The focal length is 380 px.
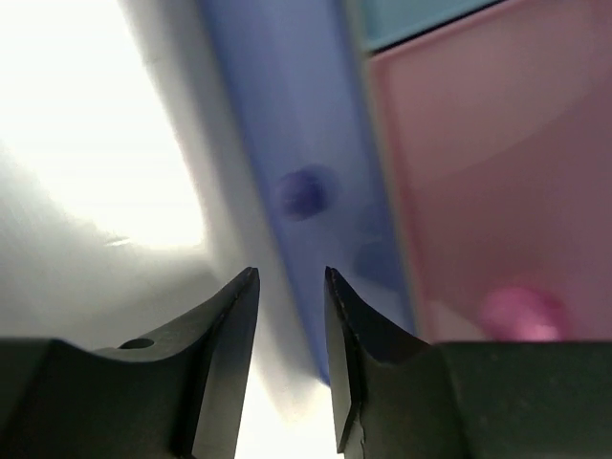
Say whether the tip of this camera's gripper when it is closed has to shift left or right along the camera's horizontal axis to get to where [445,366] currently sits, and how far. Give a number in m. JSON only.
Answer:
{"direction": "right", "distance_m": 0.019}

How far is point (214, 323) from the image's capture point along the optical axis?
89 millimetres

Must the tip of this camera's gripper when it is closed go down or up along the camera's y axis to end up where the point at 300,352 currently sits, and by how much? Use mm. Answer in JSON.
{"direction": "down", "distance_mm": 46}

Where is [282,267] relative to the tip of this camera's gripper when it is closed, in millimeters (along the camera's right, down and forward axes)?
(-6, -1, 38)

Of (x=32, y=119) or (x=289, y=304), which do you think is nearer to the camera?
(x=32, y=119)

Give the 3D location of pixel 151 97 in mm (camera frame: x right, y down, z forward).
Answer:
(-61, -54, 146)

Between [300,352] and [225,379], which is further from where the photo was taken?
[300,352]

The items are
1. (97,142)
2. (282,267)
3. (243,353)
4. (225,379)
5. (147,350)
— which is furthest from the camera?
(282,267)

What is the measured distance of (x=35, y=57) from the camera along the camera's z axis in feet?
0.407

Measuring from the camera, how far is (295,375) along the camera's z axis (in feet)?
0.654

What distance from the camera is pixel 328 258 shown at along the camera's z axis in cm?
15.4

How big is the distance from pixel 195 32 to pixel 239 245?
0.301ft

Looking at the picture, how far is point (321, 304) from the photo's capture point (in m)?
0.173

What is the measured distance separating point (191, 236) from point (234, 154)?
0.041 m

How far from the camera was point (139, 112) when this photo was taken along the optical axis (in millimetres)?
143

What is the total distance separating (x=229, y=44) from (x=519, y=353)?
149 mm

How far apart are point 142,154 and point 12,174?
0.139ft

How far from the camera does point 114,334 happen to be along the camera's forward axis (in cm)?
14.6

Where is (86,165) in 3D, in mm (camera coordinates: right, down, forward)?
(-80, -25, 135)

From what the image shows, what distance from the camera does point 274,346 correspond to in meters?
0.190

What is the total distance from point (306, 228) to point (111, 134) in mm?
83

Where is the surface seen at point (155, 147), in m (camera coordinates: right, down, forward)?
(-0.060, -0.035, 0.148)

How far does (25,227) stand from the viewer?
0.127m

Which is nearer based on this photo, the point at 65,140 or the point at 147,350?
the point at 147,350

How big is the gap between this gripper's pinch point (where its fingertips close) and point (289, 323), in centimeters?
5.3

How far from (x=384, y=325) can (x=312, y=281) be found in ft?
0.272

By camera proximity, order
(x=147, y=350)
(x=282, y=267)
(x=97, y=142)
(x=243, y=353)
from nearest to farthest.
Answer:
(x=147, y=350) → (x=243, y=353) → (x=97, y=142) → (x=282, y=267)
